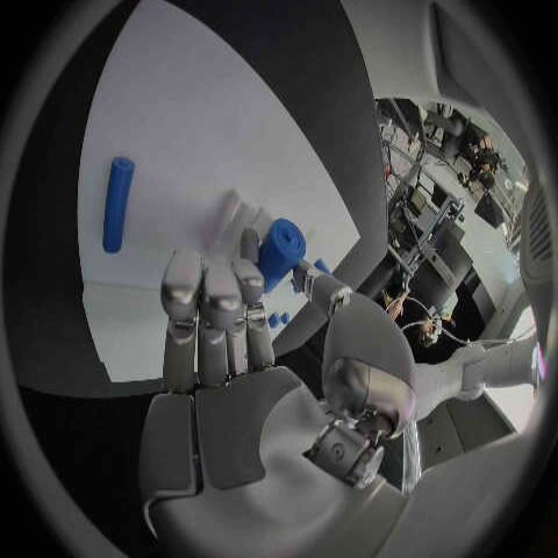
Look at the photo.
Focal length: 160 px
Is the point at x=190, y=244 more than 20 cm from where the picture was taken? Answer yes or no.
=> no
distance camera the point at x=162, y=265
Roughly is fine.
=> about 12 cm
What's the camera's distance to the point at x=291, y=179? Roughly is fine.
=> about 13 cm
How far into the scene is the point at x=148, y=299, counting from the camera? Roughly is fine.
=> about 13 cm
Estimate, in the real 3D scene, the distance from the point at x=170, y=152 to the point at x=190, y=244. Roughly is fine.
=> about 6 cm
Which one is deeper in the image, the point at x=314, y=156 or the point at x=191, y=187?
=> the point at x=314, y=156
Distance of the point at x=170, y=152 from the lens? Roughly is fine.
=> about 7 cm
Tell me the distance between the point at x=314, y=156 and the point at x=291, y=179. Roughly is fine.
=> about 3 cm
